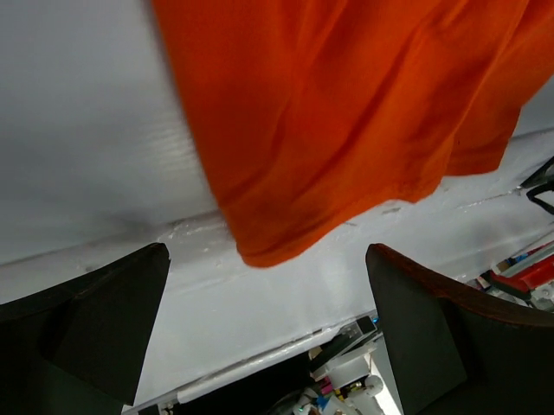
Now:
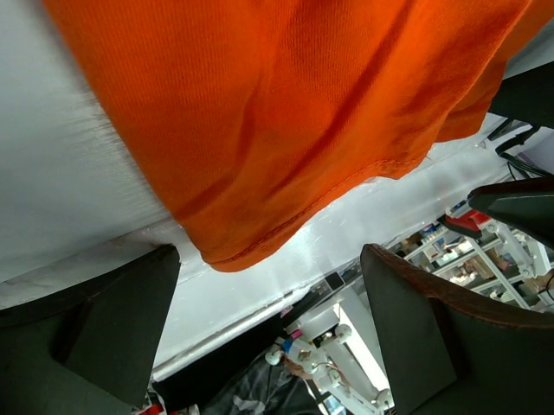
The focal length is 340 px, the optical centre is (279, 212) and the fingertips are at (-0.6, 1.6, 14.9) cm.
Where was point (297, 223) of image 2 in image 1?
[320, 230]
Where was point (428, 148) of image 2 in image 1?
[439, 175]
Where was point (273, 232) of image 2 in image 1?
[298, 234]
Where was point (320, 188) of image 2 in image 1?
[341, 199]
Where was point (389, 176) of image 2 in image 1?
[406, 199]
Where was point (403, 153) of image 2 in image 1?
[416, 178]
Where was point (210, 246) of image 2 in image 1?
[244, 235]
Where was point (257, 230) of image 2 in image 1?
[285, 229]
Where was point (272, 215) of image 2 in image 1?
[298, 217]
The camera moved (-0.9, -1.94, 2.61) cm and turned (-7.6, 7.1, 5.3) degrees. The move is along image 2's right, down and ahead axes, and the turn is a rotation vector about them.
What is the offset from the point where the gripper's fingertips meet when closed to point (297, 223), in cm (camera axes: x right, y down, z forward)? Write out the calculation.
In image 1: (320, 230)
Lens distortion: small
Corrected for the turn = (320, 230) rotated by (7.6, -7.1, -5.3) degrees = (277, 183)
Disparity in y = 183 − 223 = -40 px
Pixels from centre = 183 − 212 = -29 px
Depth = (focal length × move down − pixels from centre × move ahead) ÷ disparity = (340 × (-1.94) − (-29) × 2.61) ÷ (-40) = (-659.6 − (-75.69)) ÷ (-40) = -583.91 ÷ (-40) = 14.6 cm
Right of the camera = (x − centre x) × depth ÷ focal length = (297 − 279) × 14.6 ÷ 340 = 0.8 cm
Down from the camera = (y − centre y) × depth ÷ focal length = (223 − 212) × 14.6 ÷ 340 = 0.5 cm
From the fingertips = (right, down, depth) − fingertips = (0.8, 0.5, 14.6) − (-0.6, 1.6, 14.9) = (1.4, -1.1, -0.3) cm
Between the fingers? maybe
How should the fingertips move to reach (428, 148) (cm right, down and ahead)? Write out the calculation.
In image 1: (439, 175)
Lens distortion: small
Corrected for the turn = (439, 175) rotated by (7.6, -7.1, -5.3) degrees = (388, 119)
Disparity in x = 388 − 428 = -40 px
Pixels from centre = 388 − 279 = 109 px
Depth = (focal length × move right − pixels from centre × move ahead) ÷ disparity = (340 × (-0.9) − 109 × 2.61) ÷ (-40) = (-306 − 284.49) ÷ (-40) = -590.49 ÷ (-40) = 14.8 cm
Right of the camera = (x − centre x) × depth ÷ focal length = (428 − 279) × 14.8 ÷ 340 = 6.5 cm
Down from the camera = (y − centre y) × depth ÷ focal length = (148 − 212) × 14.8 ÷ 340 = -2.8 cm
From the fingertips = (right, down, depth) − fingertips = (6.5, -2.8, 14.8) − (-0.6, 1.6, 14.9) = (7.1, -4.4, -0.1) cm
Between the fingers? no
